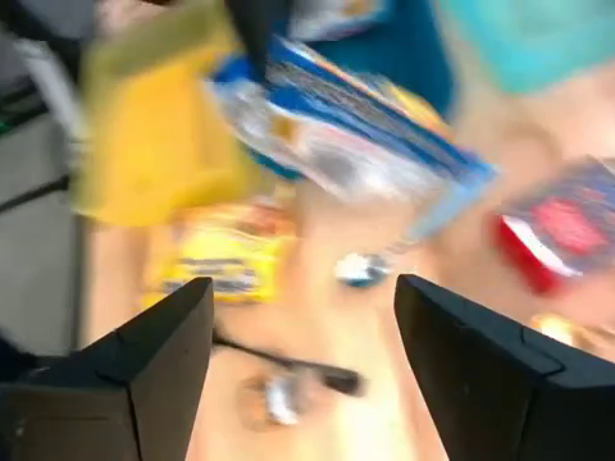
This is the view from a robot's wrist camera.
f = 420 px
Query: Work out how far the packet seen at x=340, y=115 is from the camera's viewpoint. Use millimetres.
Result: 185 millimetres
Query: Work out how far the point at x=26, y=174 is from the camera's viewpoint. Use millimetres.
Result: 1962 millimetres
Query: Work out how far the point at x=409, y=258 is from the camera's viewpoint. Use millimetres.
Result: 360 millimetres
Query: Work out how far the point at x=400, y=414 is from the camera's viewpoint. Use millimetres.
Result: 321 millimetres
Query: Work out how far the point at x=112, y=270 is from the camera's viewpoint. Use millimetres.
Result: 459 millimetres
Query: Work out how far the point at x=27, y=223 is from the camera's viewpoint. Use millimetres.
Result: 1824 millimetres
